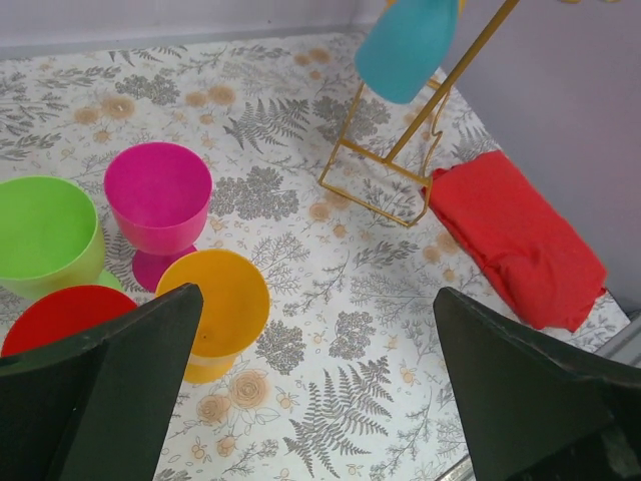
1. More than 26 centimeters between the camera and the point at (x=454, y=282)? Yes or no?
yes
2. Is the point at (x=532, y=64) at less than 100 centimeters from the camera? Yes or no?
yes
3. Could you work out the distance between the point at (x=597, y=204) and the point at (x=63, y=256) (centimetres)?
79.8 centimeters
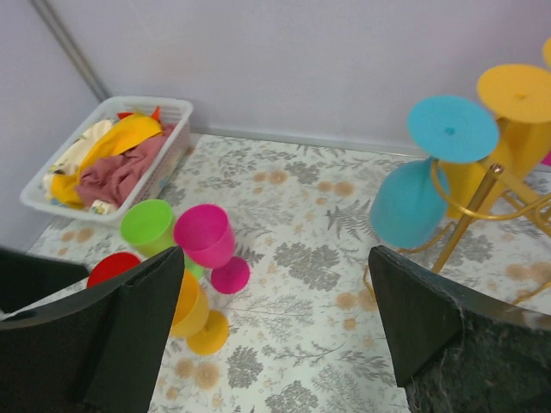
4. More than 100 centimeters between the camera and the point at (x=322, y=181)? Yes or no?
no
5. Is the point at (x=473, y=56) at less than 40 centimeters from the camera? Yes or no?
no
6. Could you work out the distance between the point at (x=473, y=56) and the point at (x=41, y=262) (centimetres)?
66.8 centimeters
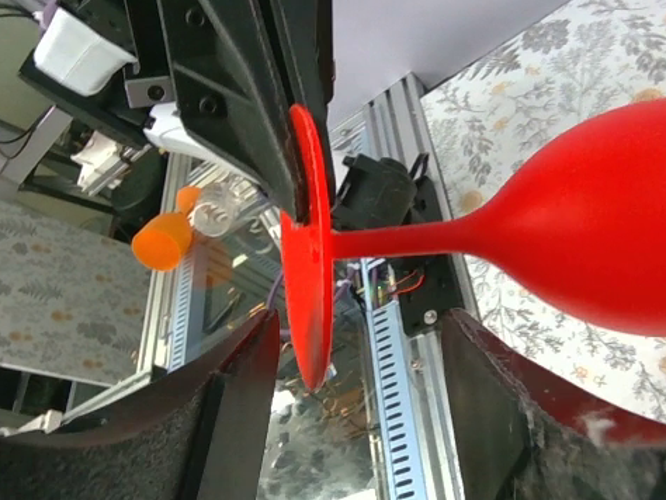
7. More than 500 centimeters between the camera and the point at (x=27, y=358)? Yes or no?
no
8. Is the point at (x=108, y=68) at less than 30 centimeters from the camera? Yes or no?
no
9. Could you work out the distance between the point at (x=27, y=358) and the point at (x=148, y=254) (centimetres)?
137.1 centimeters
